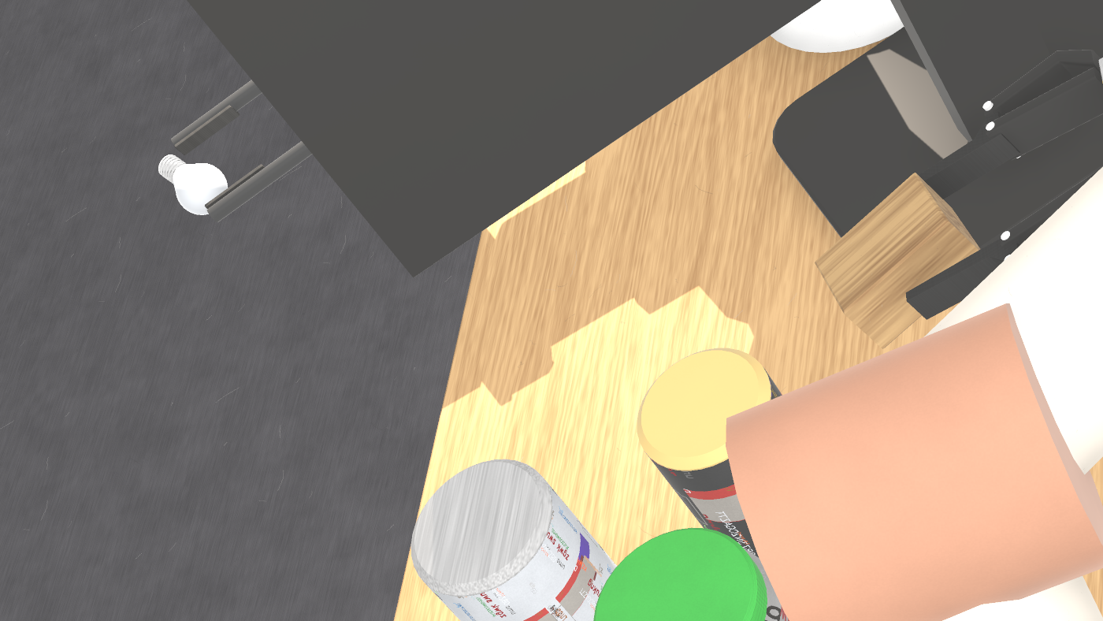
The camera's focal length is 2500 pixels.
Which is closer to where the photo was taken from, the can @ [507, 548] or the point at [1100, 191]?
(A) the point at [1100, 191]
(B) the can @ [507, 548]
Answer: (A)
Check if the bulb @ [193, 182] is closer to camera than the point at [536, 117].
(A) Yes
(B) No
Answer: (B)
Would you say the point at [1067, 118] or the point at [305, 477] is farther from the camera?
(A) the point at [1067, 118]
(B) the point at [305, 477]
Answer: (B)
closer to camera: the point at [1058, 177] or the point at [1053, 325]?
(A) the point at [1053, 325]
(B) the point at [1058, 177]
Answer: (A)
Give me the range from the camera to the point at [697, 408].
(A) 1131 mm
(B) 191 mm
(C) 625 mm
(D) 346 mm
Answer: (A)
